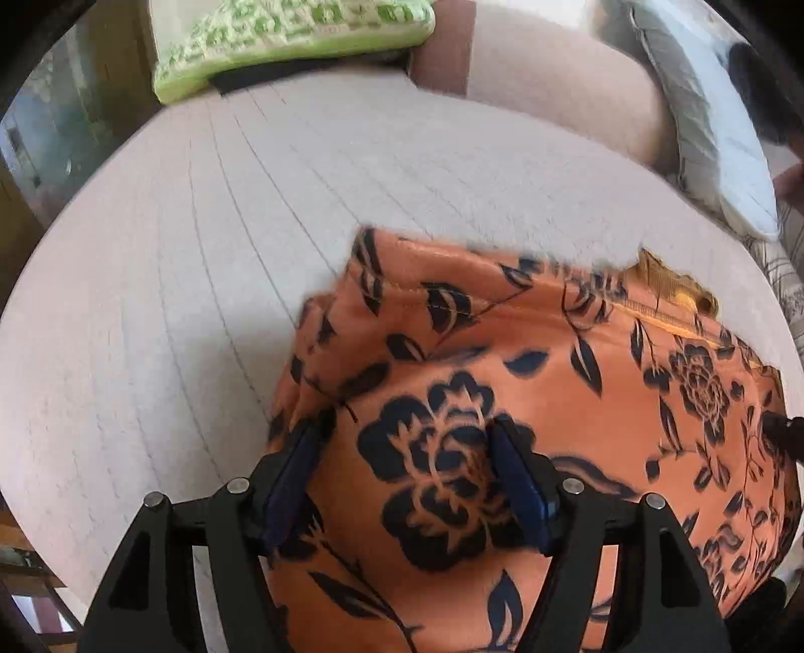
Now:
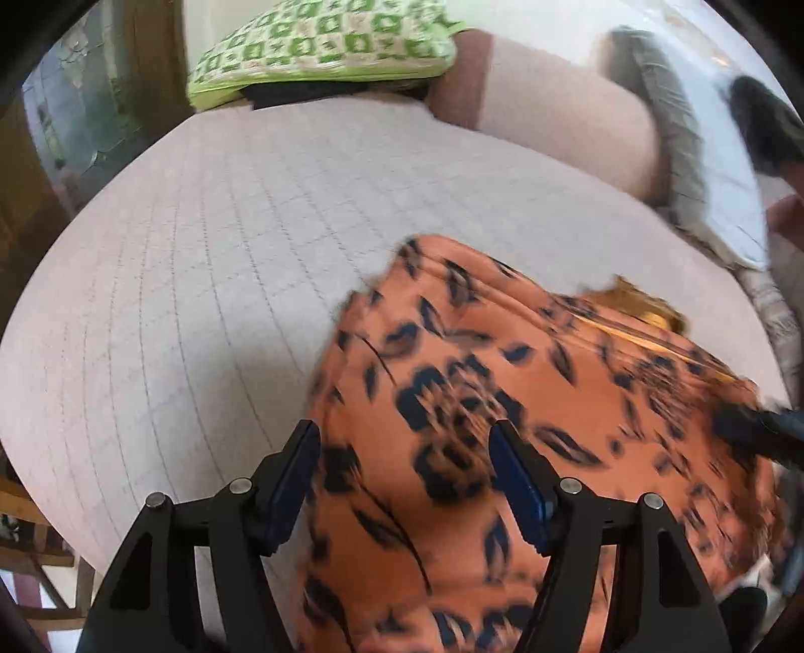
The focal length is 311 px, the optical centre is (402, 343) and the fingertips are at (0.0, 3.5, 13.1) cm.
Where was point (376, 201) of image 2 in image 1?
[349, 178]
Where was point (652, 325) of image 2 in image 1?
[680, 307]
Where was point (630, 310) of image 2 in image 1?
[657, 290]
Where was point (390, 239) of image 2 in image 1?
[361, 223]
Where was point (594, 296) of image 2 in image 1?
[618, 278]
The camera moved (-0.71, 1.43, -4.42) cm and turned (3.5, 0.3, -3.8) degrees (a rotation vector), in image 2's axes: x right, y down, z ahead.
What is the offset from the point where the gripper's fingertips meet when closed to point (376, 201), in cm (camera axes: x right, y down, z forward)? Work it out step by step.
Same point in image 1: (349, 178)
Lens distortion: too large to triangulate
Depth ~ 26.8 cm
Right of the camera ~ -2.4 cm
Down from the camera ~ -13.3 cm
Offset = (right, down, depth) - fingertips = (-2.4, -13.3, 26.8) - (0.0, 3.5, 13.1) = (-2.4, -16.8, 13.7) cm
Between the fingers? no
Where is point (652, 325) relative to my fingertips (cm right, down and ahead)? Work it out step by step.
Same point in image 1: (680, 307)
Lens distortion: too large to triangulate
Depth ~ 20.1 cm
Right of the camera ~ 21.4 cm
Down from the camera ~ -1.5 cm
Offset = (right, down, depth) - fingertips = (21.4, -1.5, 20.1) - (0.0, 3.5, 13.1) = (21.4, -5.0, 7.0) cm
Between the fingers? no
